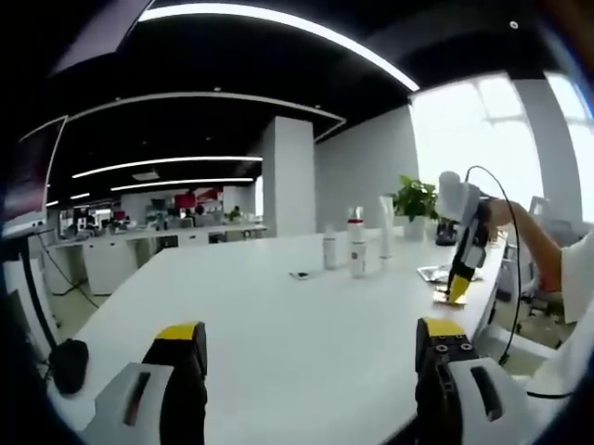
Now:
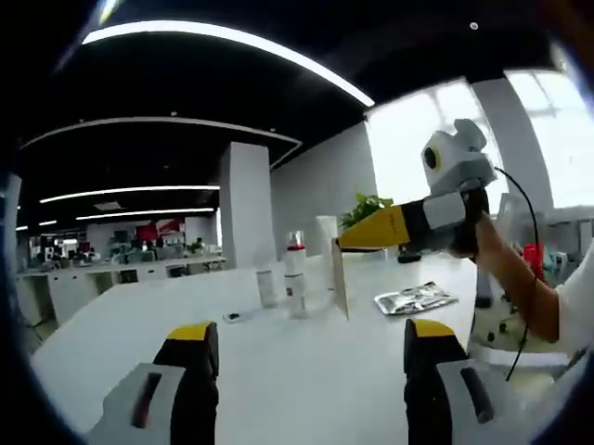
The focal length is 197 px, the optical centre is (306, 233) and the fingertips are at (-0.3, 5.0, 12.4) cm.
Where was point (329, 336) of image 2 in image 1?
[381, 298]
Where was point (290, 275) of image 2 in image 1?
[356, 242]
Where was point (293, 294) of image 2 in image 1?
[357, 258]
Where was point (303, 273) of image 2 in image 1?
[365, 241]
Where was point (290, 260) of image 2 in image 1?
[357, 230]
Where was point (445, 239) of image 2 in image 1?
[471, 229]
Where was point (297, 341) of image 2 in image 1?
[356, 300]
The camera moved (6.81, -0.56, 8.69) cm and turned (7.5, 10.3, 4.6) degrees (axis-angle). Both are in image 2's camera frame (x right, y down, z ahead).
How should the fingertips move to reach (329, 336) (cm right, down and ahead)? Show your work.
In image 1: (381, 298)
Lens distortion: too large to triangulate
Estimated depth ≈ 26.5 cm
Right of the camera ≈ 3.3 cm
Down from the camera ≈ 15.5 cm
Offset = (right, down, depth) − fingertips = (3.3, 15.5, 26.5) − (-0.3, 5.0, 12.4) = (3.6, 10.5, 14.1) cm
Between the fingers? no
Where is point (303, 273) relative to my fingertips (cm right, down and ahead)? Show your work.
In image 1: (365, 241)
Lens distortion: too large to triangulate
Estimated depth ≈ 36.3 cm
Right of the camera ≈ -0.7 cm
Down from the camera ≈ 7.4 cm
Offset = (right, down, depth) − fingertips = (-0.7, 7.4, 36.3) − (-0.3, 5.0, 12.4) = (-0.4, 2.4, 23.9) cm
Between the fingers? no
